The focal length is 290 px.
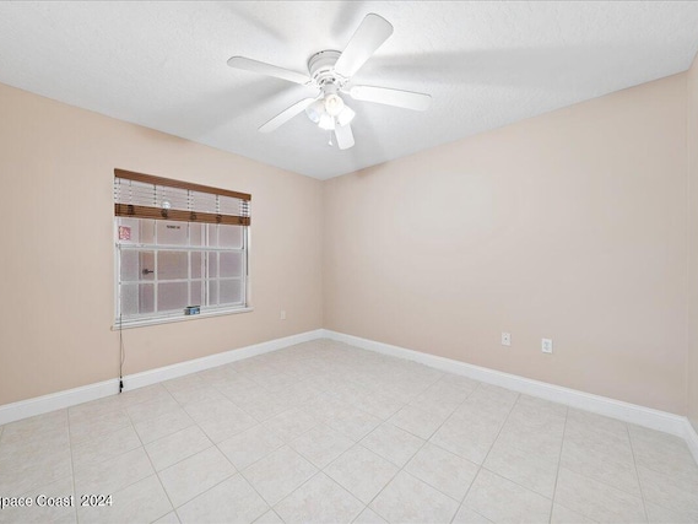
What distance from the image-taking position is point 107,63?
6.07ft

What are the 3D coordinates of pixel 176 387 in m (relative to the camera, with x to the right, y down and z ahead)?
(-1.67, 1.20, 2.72)

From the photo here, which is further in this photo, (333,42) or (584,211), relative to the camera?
(584,211)

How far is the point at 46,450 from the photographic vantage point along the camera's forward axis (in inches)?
69.2

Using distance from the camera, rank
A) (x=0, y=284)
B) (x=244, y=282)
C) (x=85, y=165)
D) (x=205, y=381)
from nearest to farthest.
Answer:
1. (x=0, y=284)
2. (x=85, y=165)
3. (x=205, y=381)
4. (x=244, y=282)

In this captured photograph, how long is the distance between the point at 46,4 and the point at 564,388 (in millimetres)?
4303

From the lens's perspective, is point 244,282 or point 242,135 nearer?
point 242,135

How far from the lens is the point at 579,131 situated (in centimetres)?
250

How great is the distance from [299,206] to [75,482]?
3525 millimetres

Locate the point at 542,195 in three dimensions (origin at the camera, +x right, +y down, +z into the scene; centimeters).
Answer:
(171, -59, 268)

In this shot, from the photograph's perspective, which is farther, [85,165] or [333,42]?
[85,165]

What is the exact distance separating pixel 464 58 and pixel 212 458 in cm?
299

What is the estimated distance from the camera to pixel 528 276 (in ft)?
9.10

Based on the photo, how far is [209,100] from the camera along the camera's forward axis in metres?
2.30

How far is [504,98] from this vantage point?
2416 millimetres

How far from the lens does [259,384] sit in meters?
2.82

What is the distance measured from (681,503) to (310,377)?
2.54 meters

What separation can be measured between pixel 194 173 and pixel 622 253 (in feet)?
13.0

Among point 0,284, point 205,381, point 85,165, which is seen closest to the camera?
point 0,284

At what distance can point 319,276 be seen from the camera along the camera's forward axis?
15.2ft

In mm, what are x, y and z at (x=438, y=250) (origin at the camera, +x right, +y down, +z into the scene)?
(1003, -125, 3361)

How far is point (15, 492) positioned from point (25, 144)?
2.36m

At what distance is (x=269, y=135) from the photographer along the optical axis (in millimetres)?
2984
